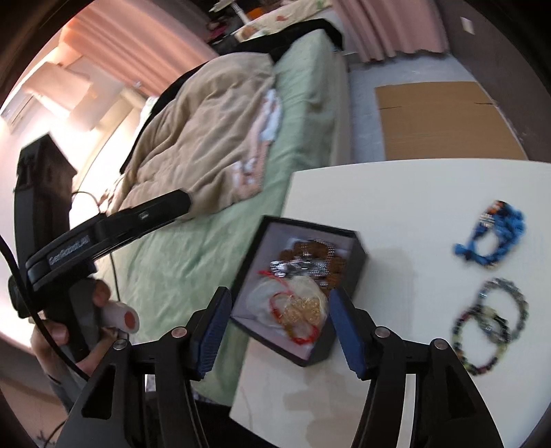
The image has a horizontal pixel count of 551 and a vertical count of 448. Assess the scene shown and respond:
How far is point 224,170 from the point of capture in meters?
0.358

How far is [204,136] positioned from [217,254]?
27.7 cm

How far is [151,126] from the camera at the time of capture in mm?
614

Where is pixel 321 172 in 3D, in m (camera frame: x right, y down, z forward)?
(0.060, -0.091, 0.285)

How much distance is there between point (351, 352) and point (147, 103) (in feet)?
4.632

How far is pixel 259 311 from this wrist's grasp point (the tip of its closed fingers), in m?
0.101

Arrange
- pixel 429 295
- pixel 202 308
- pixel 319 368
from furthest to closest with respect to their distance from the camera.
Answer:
1. pixel 202 308
2. pixel 319 368
3. pixel 429 295

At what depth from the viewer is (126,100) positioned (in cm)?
149.7

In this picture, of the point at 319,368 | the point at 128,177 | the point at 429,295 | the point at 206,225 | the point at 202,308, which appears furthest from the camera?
the point at 128,177

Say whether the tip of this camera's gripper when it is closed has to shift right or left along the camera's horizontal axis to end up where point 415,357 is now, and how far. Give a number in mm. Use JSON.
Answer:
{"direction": "right", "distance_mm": 46}

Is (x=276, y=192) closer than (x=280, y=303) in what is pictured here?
No

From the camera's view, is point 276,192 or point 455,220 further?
point 276,192

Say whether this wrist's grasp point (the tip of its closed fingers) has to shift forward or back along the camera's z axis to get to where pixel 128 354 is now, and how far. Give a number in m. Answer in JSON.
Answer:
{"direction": "back", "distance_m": 0.076}

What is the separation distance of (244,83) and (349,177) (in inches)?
17.34

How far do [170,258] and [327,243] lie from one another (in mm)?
356

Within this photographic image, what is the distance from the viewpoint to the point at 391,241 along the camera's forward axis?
0.197 metres

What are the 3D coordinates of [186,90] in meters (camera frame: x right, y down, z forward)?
(-0.285, -0.458, 0.500)

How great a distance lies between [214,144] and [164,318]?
1.230 ft

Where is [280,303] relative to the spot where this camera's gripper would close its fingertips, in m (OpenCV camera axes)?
(0.001, 0.028, 0.073)

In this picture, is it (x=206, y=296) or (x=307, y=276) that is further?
(x=206, y=296)

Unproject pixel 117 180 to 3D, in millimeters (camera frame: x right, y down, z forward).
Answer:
(-1155, -410, 1161)

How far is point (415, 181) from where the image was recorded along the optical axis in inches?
7.93

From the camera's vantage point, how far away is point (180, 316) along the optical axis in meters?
0.337

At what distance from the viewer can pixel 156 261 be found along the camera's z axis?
45.7 cm

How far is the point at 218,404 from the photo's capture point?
225mm

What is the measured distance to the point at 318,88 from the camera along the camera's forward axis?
0.488 meters

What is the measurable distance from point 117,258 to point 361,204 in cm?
96.3
